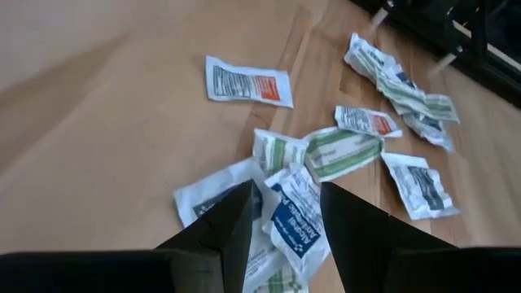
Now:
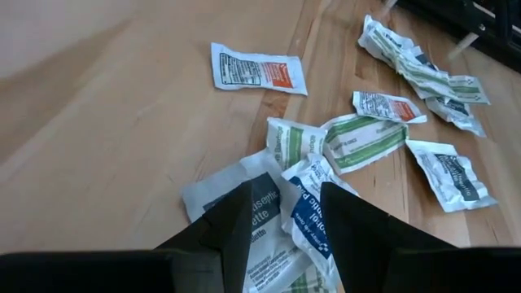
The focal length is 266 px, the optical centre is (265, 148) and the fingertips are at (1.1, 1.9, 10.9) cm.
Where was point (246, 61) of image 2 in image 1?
[238, 74]
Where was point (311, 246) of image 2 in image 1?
[287, 246]
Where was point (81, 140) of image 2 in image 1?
[85, 145]
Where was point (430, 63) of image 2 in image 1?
[409, 81]
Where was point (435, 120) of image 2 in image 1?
[411, 135]
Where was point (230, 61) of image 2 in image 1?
[223, 74]
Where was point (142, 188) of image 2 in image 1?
[138, 191]
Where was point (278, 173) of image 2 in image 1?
[262, 180]
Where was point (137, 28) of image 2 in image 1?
[137, 41]
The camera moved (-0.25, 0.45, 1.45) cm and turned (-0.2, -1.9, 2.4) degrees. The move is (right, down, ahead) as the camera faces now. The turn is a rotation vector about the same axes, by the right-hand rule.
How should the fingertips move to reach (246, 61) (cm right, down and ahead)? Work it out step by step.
In image 1: (238, 74)
Lens distortion: small
Corrected for the turn = (238, 74) rotated by (0.2, 1.9, -2.4) degrees = (244, 74)
Parallax in y = 74 - 61 = 13 px
Pixels from centre = 74 - 148 = -74 px
Depth = (focal length * move down - pixels from centre * move ahead) / parallax = (266 * 0.45 - (-74) * 1.45) / 13 = (119.7 - (-107.3)) / 13 = 227 / 13 = 17.5 cm
Right of the camera = (x - centre x) * depth / focal length = (246 - 265) * 17.5 / 266 = -1.2 cm
Down from the camera = (y - centre y) * depth / focal length = (61 - 148) * 17.5 / 266 = -5.7 cm
From the fingertips = (right, down, depth) - fingertips = (-1.2, -5.7, 17.5) - (1.1, 1.9, 10.9) = (-2.3, -7.6, 6.6) cm
Would closing now pinch that exact spot? no
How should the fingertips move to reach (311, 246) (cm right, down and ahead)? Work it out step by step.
In image 1: (287, 246)
Lens distortion: small
Corrected for the turn = (287, 246) rotated by (0.2, 1.9, -2.4) degrees = (300, 244)
Parallax in x = 300 - 311 = -11 px
Pixels from centre = 300 - 265 = 35 px
Depth = (focal length * move right - pixels from centre * move ahead) / parallax = (266 * (-0.25) - 35 * 1.45) / (-11) = (-66.5 - 50.75) / (-11) = -117.25 / (-11) = 10.7 cm
Right of the camera = (x - centre x) * depth / focal length = (311 - 265) * 10.7 / 266 = 1.9 cm
Down from the camera = (y - centre y) * depth / focal length = (246 - 148) * 10.7 / 266 = 3.9 cm
From the fingertips = (right, down, depth) - fingertips = (1.9, 3.9, 10.7) - (1.1, 1.9, 10.9) = (0.8, 2.0, -0.2) cm
Would closing now pinch that exact spot? no
